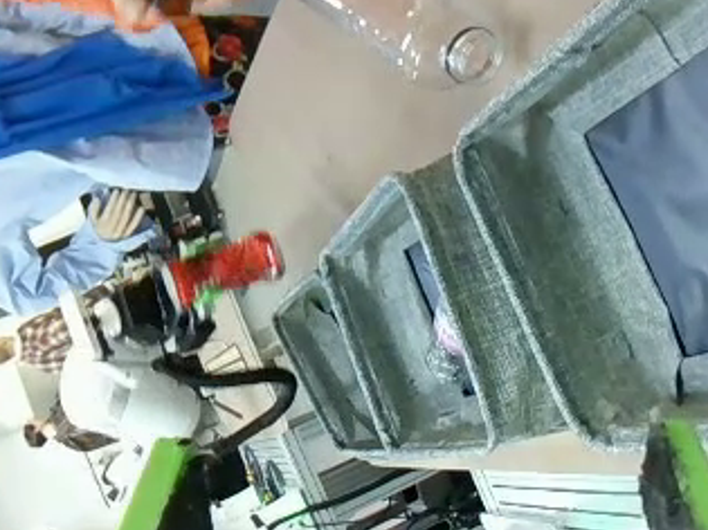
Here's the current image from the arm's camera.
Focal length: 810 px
### I'm trying to tell which is farther from the camera, the spot at pixel 434,528 or the spot at pixel 621,84. Tell me briefly.
Looks like the spot at pixel 434,528.

### The spot at pixel 14,501 is how far from the camera? No need to be exact. Tell me briefly.
Somewhere near 5.1 m.

### From this vantage point, how far off is the spot at pixel 25,465? No need to be exact. Tell me briefly.
About 5.2 m.

### Estimate the distance from the camera to the spot at pixel 661,369. No need to be exact. Tell me briefly.
Looks like 0.5 m.

### Camera-to-spot at pixel 529,156 range? No need to be exact. Tell me briefly.
I'd say 0.5 m.

